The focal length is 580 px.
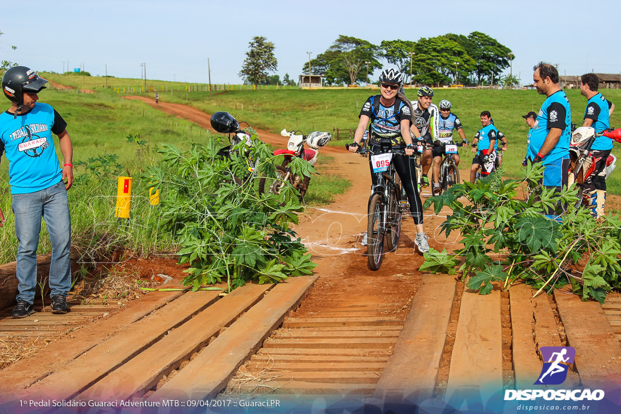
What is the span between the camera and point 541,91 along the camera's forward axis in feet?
19.8

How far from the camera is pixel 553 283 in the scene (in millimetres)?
4875

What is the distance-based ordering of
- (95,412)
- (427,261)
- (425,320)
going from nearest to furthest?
1. (95,412)
2. (425,320)
3. (427,261)

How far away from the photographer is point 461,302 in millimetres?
4656

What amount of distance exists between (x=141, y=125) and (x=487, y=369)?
31251 mm

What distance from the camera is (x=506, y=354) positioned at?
3717 millimetres

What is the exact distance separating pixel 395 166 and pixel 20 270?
3969 mm

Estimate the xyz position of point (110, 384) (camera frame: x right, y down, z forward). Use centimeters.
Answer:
(-113, 101, 330)

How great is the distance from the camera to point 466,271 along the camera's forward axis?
17.5 feet

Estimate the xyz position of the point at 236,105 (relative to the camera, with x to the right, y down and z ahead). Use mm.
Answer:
(-7115, -9780, 56406)

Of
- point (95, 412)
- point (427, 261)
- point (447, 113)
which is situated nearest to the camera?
point (95, 412)

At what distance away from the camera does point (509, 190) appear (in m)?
5.27

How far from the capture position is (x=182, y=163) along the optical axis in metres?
6.02

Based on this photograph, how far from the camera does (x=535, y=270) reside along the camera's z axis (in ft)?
16.6

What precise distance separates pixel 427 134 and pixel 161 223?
19.6 ft

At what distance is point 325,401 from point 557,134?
3.92 metres

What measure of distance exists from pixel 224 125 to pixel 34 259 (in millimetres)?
3417

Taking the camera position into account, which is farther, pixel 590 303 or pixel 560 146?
pixel 560 146

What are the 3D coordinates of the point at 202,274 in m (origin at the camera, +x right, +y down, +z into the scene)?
(-1.03, 0.64, 5.54)

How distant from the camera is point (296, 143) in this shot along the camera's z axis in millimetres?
10031

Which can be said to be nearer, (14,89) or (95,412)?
(95,412)

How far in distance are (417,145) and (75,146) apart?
20.2 metres
